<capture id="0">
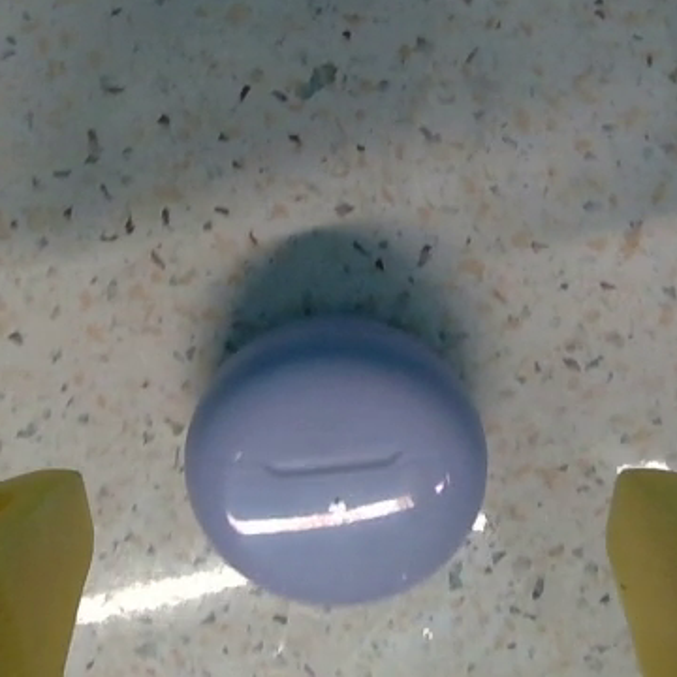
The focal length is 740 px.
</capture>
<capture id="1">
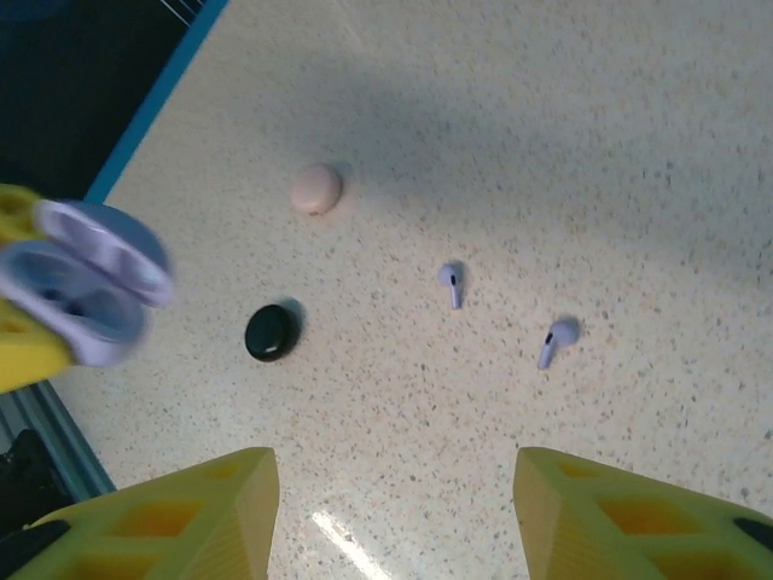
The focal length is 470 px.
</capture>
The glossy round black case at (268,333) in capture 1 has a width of 5 cm.
